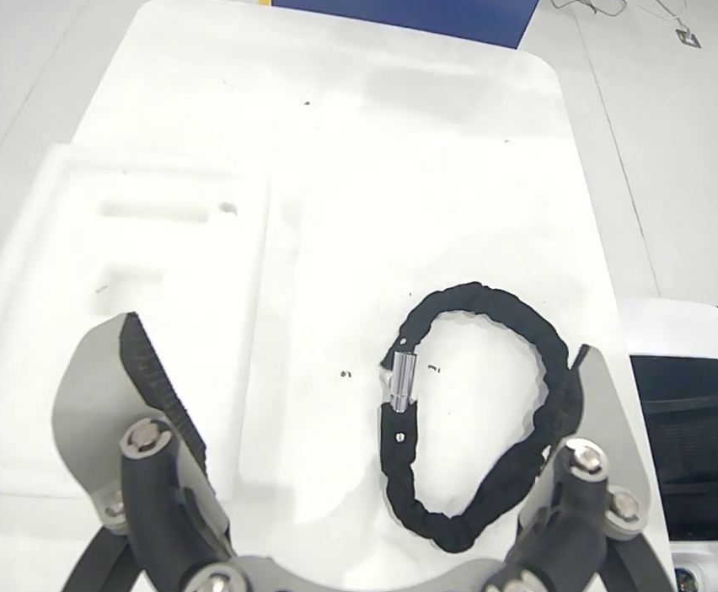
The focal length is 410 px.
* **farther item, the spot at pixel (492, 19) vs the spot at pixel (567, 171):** spot at pixel (492, 19)
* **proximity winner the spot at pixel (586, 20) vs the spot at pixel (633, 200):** spot at pixel (633, 200)
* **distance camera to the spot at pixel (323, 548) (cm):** 28.2
